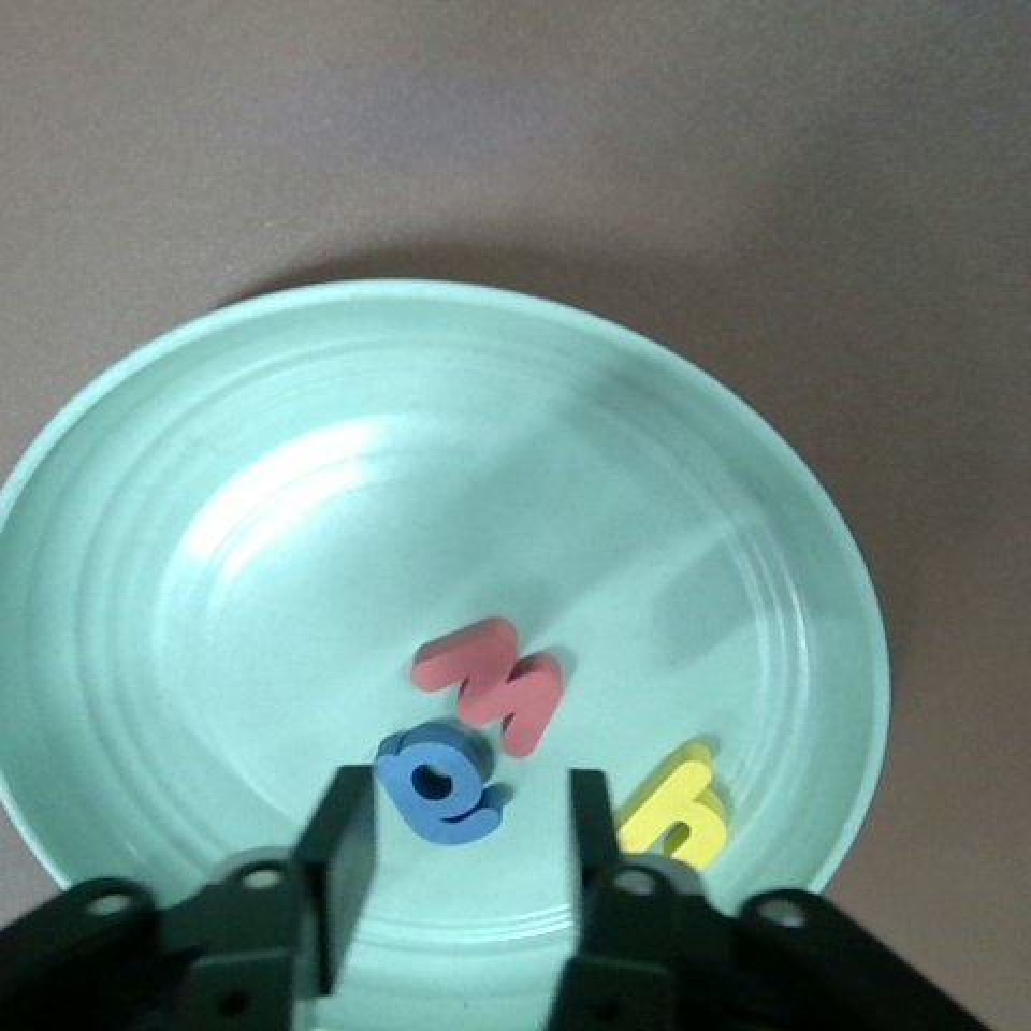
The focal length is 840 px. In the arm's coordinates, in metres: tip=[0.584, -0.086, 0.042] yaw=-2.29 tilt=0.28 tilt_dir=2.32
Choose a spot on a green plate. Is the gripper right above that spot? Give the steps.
Green plate: at (336, 473)
Where the gripper would land: (482, 729)
Error right in the image ≈ -0.031 m
Error up in the image ≈ 0.062 m
Image right, in the arm's axes = (cos(yaw), sin(yaw)) = (cos(-2.29), sin(-2.29)) = (-0.659, -0.752)
Image up, in the arm's axes = (-sin(yaw), cos(yaw)) = (0.752, -0.659)
Move = error right × image right + error up × image up = -0.031 × (-0.659, -0.752) + 0.062 × (0.752, -0.659) = (0.067, -0.018) m
Target = tip + move = (0.584, -0.086) + (0.067, -0.018) = (0.651, -0.104) m
Length of the move = √(0.067² + (-0.018)²) = 0.069 m
Lined up (within 0.02 m)? 0.069 ≥ 0.02, so no
